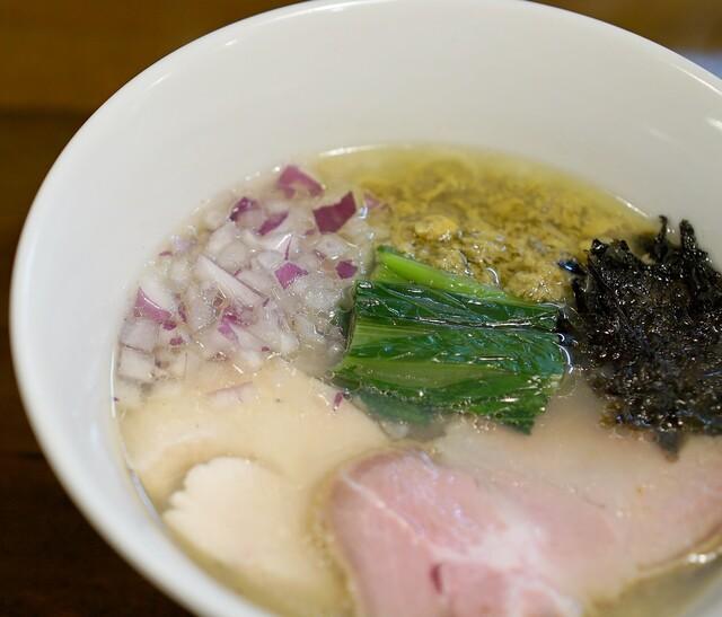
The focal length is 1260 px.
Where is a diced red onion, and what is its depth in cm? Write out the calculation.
Position in the image: (226, 282)
Opposite edges: (196, 262), (256, 303)
Size in pixels = sqrt((256 - 196)^2 + (303 - 262)^2) = 73 px
Physical size: about 1.6 cm
Distance from the camera = focal length * physical size / size in pixels = 1260 * 1.6 / 73 = 27.6 cm
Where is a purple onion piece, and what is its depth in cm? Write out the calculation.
Position in the image: (298, 182)
Opposite edges: (279, 176), (323, 190)
Size in pixels = sqrt((323 - 279)^2 + (190 - 176)^2) = 46 px
Physical size: about 1.1 cm
Distance from the camera = focal length * physical size / size in pixels = 1260 * 1.1 / 46 = 30.1 cm
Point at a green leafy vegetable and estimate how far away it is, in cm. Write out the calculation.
Position in the image: (447, 347)
Opposite edges: (350, 325), (562, 372)
Size in pixels = sqrt((562 - 350)^2 + (372 - 325)^2) = 217 px
Physical size: about 4.5 cm
Distance from the camera = focal length * physical size / size in pixels = 1260 * 4.5 / 217 = 26.1 cm
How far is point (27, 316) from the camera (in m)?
0.219
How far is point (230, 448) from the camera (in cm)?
24.4
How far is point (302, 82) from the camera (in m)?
0.280
